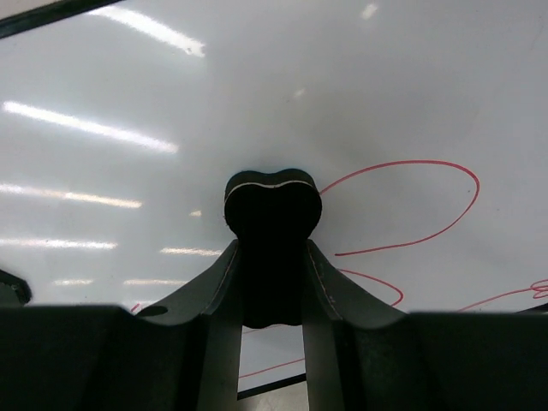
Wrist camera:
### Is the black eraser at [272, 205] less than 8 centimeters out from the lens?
no

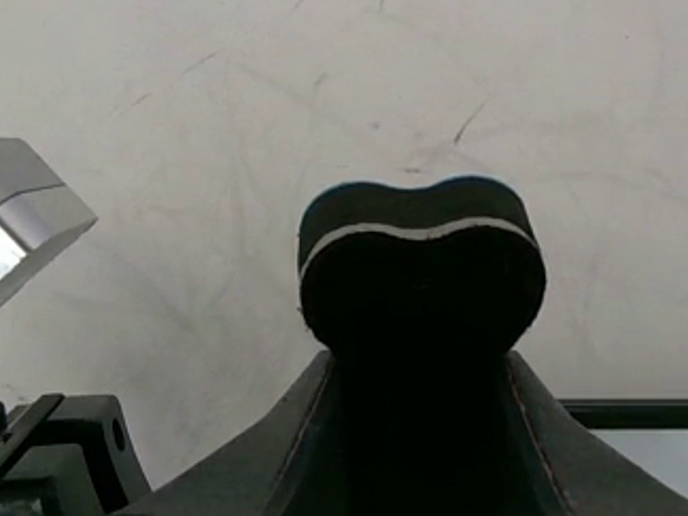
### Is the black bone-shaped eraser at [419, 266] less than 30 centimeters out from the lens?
yes

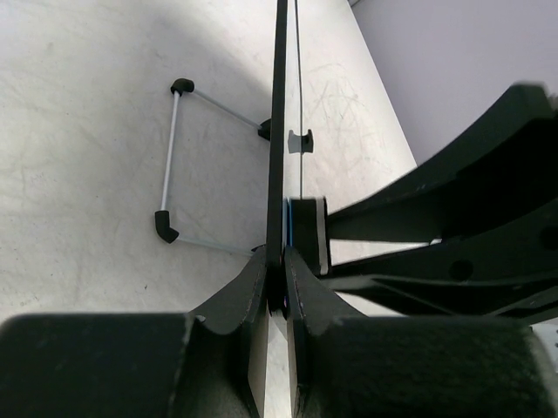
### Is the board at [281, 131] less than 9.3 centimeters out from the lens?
no

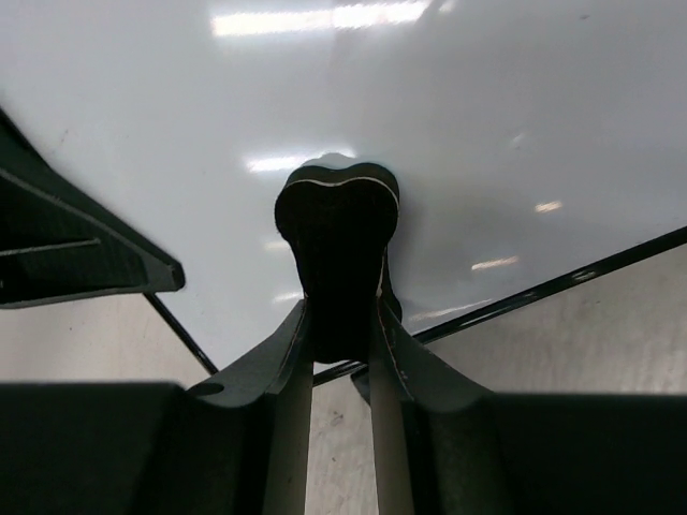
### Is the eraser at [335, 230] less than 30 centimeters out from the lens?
yes

